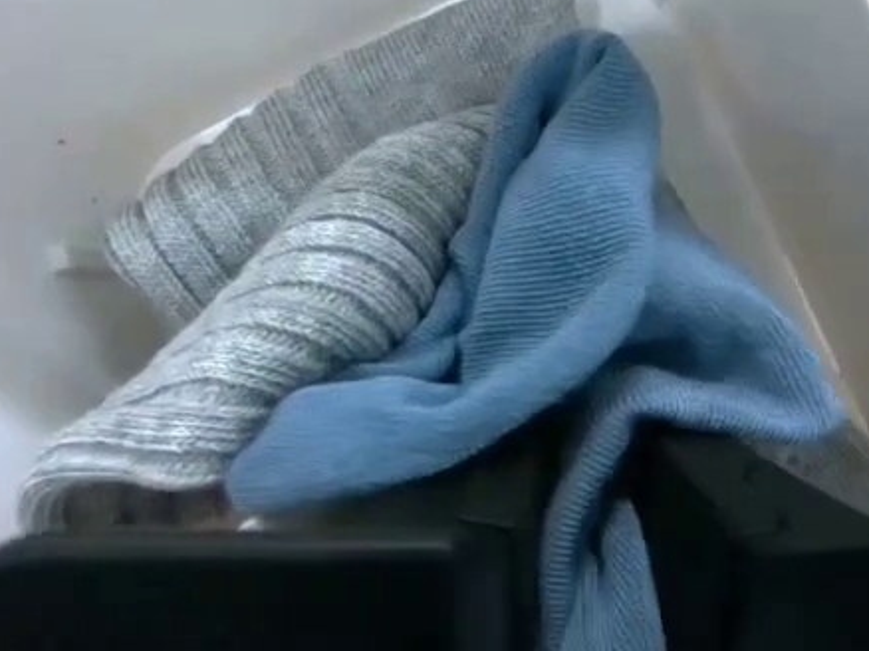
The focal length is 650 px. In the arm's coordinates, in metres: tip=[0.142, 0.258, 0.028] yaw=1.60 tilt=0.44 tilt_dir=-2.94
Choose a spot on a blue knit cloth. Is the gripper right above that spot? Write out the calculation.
Blue knit cloth: at (578, 314)
Going straight down, the gripper lands at: (581, 411)
Gap right in the picture ≈ 0.000 m
Gap up in the picture ≈ 0.015 m
Picture right, in the arm's axes = (cos(yaw), sin(yaw)) = (cos(1.60), sin(1.60)) = (-0.029, 1.000)
Picture up, in the arm's axes = (-sin(yaw), cos(yaw)) = (-1.000, -0.029)
Move = gap right * picture right + gap up * picture up = 0.000 * (-0.029, 1.000) + 0.015 * (-1.000, -0.029) = (-0.015, 0.000) m
New position = tip + move = (0.142, 0.258) + (-0.015, 0.000) = (0.127, 0.258) m
Distance to move = sqrt((-0.015)^2 + 0.000^2) = 0.015 m
Lined up (within 0.02 m)? 0.015 < 0.02, so yes
